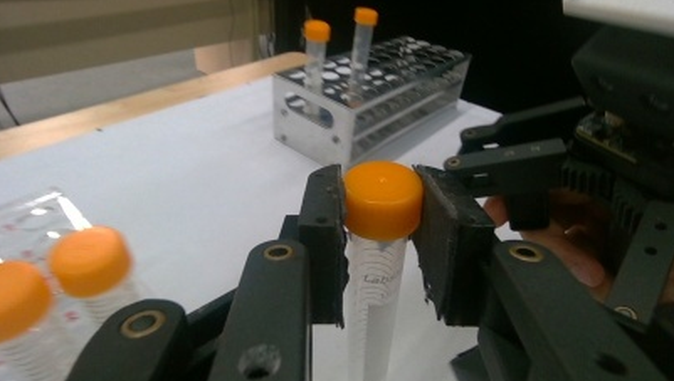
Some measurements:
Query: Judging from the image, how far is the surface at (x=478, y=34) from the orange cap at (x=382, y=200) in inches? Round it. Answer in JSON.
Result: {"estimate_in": 43}
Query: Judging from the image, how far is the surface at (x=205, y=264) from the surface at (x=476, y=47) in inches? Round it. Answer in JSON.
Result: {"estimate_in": 40}
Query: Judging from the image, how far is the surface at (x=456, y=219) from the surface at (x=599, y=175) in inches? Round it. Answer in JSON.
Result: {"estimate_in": 4}
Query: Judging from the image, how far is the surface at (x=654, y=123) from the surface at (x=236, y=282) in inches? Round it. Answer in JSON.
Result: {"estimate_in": 9}
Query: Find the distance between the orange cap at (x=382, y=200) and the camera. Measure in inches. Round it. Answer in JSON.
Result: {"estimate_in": 3}
